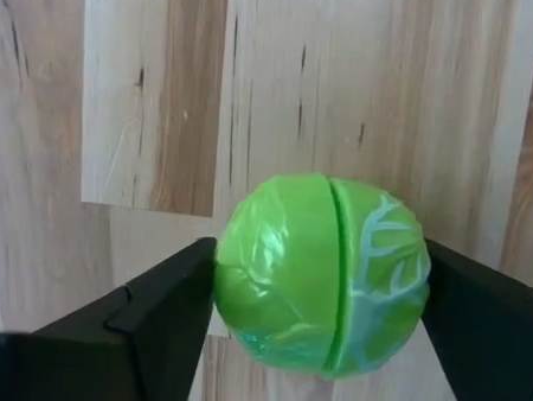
> From this vantage point, how far off is the green ball at <323, 260>? Roughly is fine. Answer in a sentence.
The depth is 8 cm.
> Hey, how wide's the green ball at <323, 260>? Roughly is fine. Tell me briefly.
Close to 5 cm.
